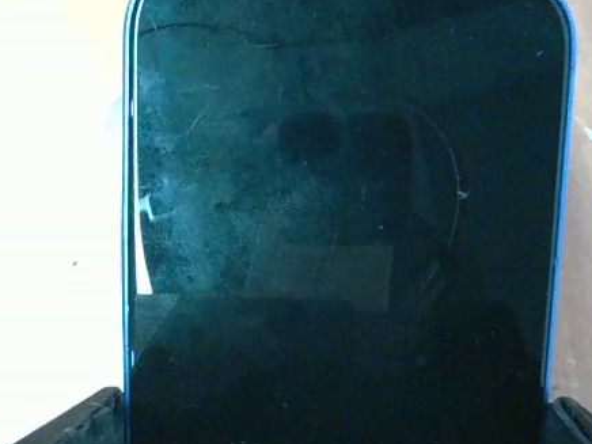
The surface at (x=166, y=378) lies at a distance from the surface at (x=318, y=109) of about 1.9 inches.
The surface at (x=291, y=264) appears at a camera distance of 3.3 inches.
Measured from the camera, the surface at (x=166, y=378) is 3.4 inches away.
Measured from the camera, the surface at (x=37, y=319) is 6.3 inches away.
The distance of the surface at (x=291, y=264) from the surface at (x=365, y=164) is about 0.8 inches.
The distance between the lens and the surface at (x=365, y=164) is 3.2 inches.
